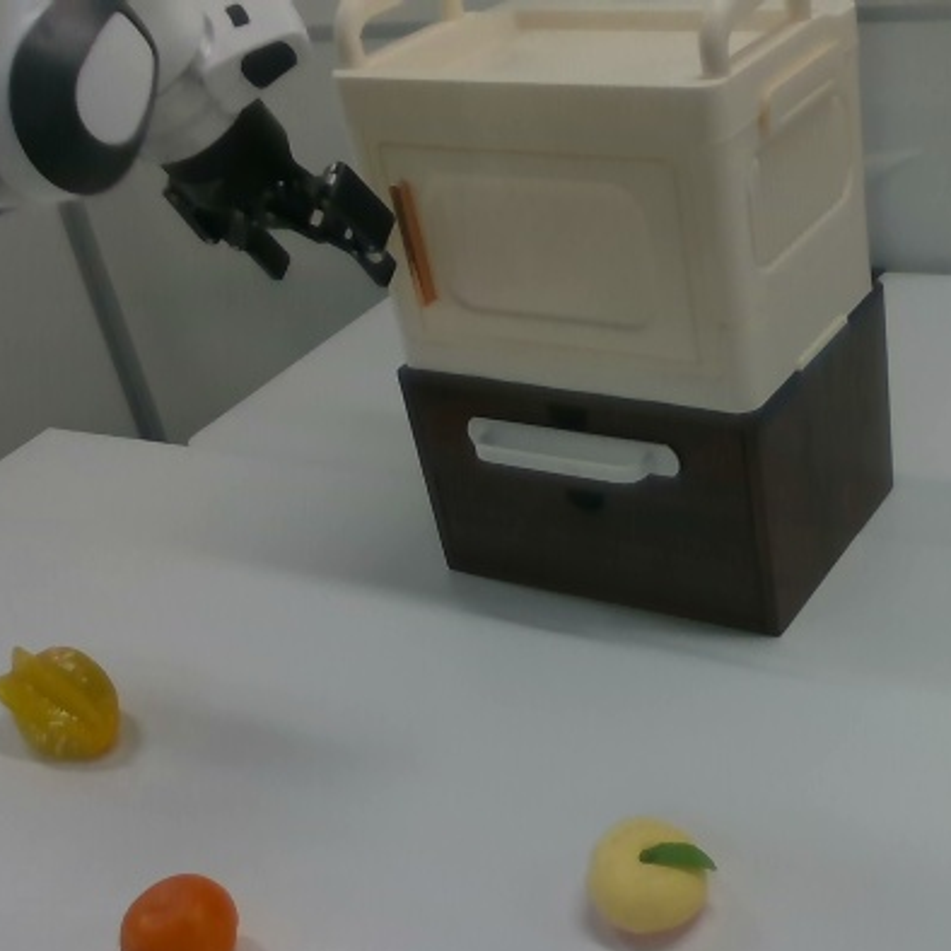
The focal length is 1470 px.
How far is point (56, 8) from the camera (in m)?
0.745
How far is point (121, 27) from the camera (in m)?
0.767
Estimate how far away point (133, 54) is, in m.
0.774
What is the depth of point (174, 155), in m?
0.873
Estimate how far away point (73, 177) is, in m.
0.760
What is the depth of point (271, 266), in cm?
104.7
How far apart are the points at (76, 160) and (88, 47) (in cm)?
5.7
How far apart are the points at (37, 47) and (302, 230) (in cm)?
24.7
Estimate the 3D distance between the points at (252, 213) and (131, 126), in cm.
20.0
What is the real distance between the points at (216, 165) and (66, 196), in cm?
13.6
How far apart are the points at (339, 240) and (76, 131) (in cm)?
24.3
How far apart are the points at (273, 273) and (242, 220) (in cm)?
8.3
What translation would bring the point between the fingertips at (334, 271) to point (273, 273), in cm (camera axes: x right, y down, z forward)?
-4.5, 0.0, 0.8
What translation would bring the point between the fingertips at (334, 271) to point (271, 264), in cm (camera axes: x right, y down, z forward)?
-4.6, -0.6, 0.4
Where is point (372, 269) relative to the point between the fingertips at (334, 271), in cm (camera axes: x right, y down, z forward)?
3.5, 0.7, -3.9
